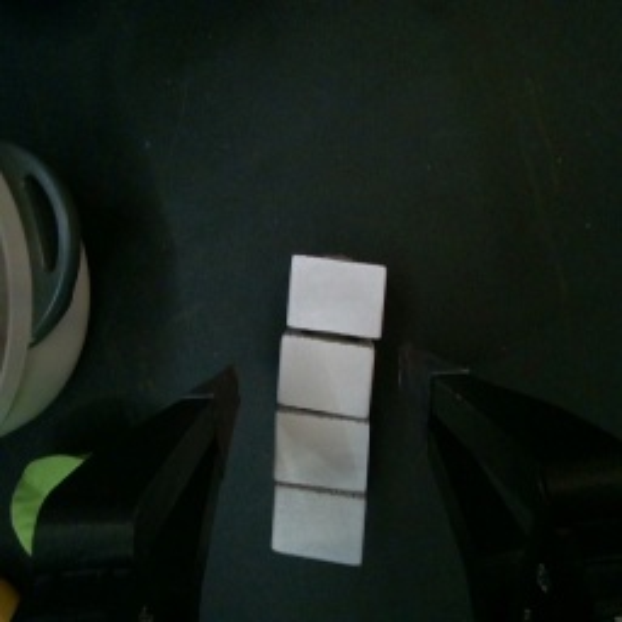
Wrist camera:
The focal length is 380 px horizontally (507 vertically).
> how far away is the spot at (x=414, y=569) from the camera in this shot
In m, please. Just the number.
0.202
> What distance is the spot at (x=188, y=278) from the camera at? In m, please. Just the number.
0.212
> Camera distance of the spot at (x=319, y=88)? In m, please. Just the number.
0.202
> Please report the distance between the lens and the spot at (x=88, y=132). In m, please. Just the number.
0.210
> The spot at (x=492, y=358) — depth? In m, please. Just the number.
0.195
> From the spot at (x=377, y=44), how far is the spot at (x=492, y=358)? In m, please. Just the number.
0.136
